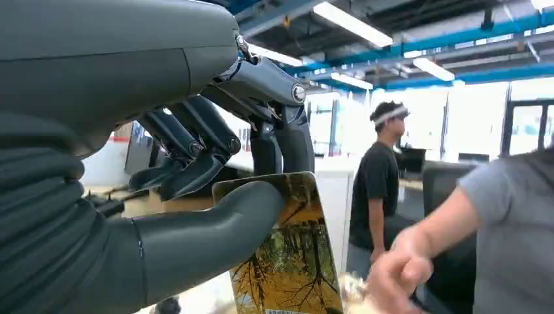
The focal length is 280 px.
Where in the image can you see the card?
[291, 261]

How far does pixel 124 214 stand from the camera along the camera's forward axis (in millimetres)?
857

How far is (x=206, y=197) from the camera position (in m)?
0.775
